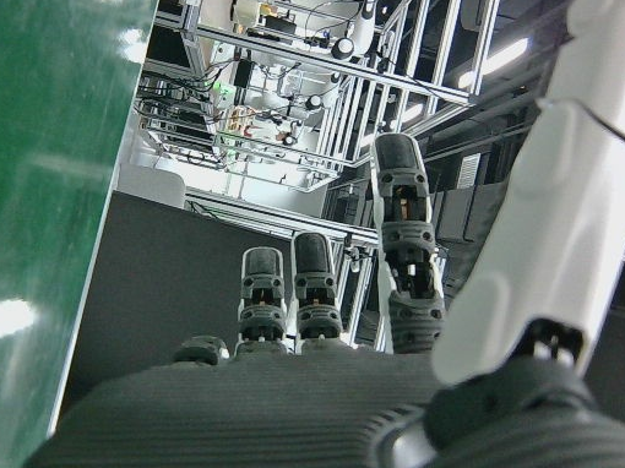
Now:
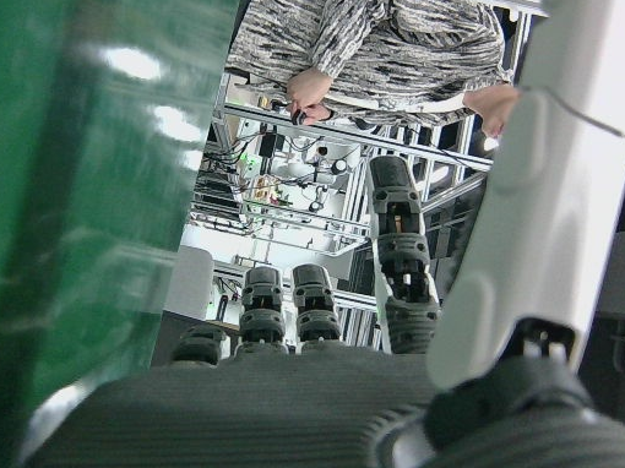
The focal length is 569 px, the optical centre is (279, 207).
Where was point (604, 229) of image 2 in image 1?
moved
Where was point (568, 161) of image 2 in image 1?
moved
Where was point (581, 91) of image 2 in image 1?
moved
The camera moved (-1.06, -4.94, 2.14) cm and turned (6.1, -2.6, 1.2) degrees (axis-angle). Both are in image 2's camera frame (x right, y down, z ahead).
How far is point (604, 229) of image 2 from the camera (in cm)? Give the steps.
Same point in image 1: it moved, so can't triangulate
Estimated depth ≈ 7.0 cm
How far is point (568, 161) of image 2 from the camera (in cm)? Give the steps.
Same point in image 1: it moved, so can't triangulate
Estimated depth ≈ 6.9 cm
